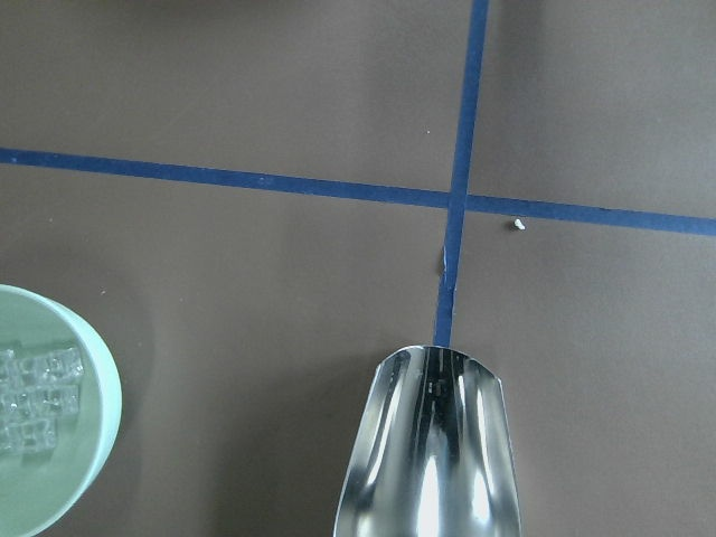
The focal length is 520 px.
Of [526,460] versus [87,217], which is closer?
[526,460]

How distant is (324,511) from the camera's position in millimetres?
311

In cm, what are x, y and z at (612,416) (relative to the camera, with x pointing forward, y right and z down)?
(30.5, 14.9, 8.8)

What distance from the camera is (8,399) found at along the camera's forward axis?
32.1 centimetres

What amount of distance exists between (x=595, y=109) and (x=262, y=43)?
0.214 m

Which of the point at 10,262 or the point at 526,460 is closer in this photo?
the point at 526,460

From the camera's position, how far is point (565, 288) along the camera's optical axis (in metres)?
0.311

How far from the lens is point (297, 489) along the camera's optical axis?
1.025ft

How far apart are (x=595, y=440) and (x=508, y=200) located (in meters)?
0.151

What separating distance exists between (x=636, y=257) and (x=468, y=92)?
14.3 cm

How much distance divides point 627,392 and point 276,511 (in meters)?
0.221

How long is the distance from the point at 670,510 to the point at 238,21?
39.9cm

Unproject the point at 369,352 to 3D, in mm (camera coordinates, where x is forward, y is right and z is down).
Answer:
(316, 6, 53)

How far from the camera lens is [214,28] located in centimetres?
33.6

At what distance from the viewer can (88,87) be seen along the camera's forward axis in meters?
0.339

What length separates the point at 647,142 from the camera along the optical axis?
314mm

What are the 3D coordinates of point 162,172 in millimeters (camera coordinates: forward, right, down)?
(331, -126, -60)

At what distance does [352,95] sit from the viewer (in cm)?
32.8

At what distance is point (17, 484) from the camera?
0.315 m

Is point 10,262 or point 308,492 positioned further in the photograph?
point 10,262

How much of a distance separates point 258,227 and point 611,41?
0.813ft
